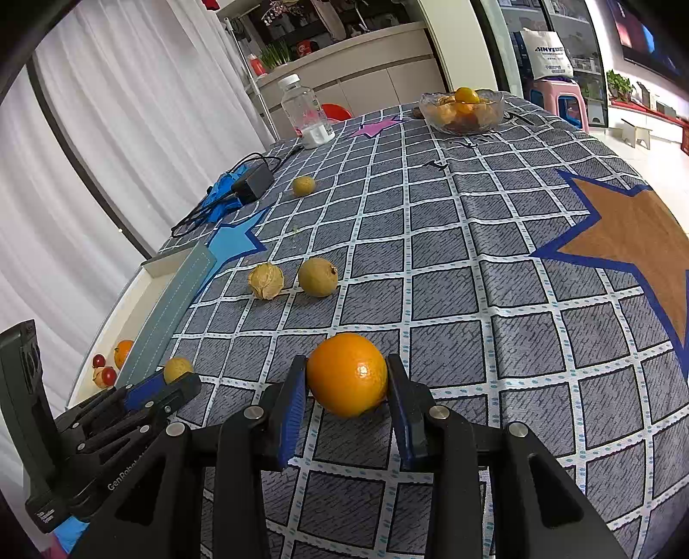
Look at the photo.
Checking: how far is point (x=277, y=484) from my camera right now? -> About 0.106 meters
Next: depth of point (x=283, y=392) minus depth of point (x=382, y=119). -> About -0.346 meters
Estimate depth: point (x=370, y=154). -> About 0.330 meters
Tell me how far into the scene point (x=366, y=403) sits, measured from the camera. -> About 0.100 meters
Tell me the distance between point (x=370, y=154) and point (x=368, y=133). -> About 0.119 meters
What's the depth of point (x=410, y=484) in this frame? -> About 0.089 meters
